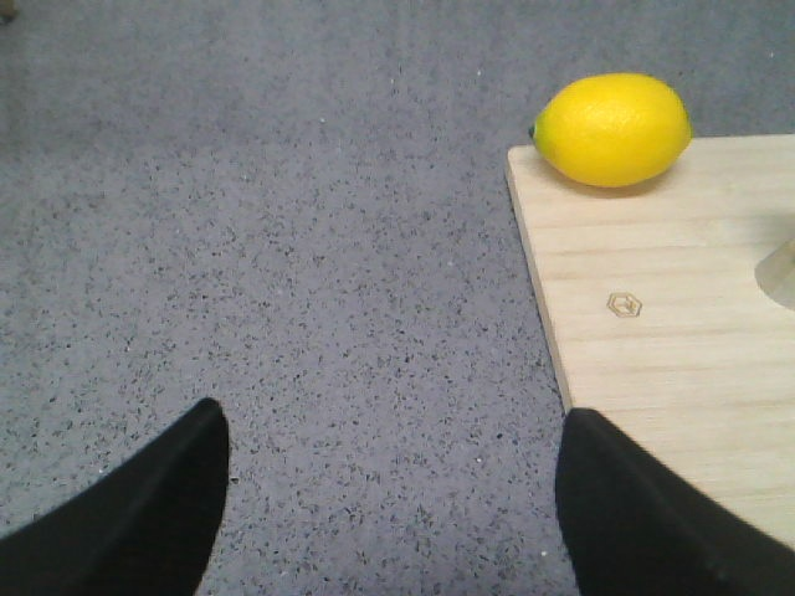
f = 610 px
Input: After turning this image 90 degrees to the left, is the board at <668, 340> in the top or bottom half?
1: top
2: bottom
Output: 1: top
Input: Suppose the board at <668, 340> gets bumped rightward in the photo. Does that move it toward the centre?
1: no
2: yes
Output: 1: no
